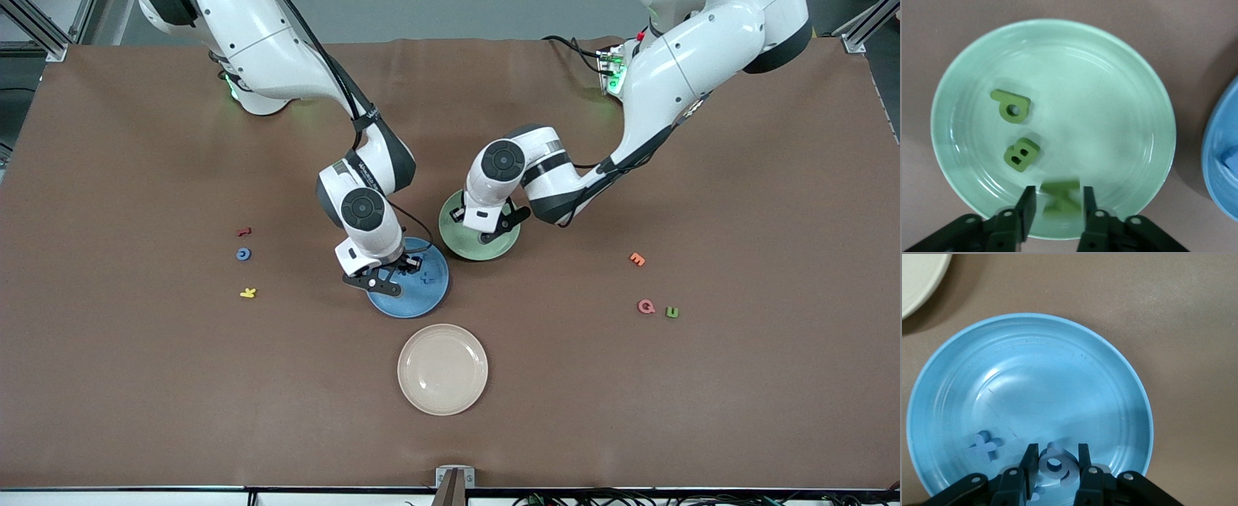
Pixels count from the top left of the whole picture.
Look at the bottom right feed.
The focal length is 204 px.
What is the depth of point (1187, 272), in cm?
16.8
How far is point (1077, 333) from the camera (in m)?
0.156
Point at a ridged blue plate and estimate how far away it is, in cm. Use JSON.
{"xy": [1059, 375], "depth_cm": 17.7}
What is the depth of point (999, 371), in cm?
17.7
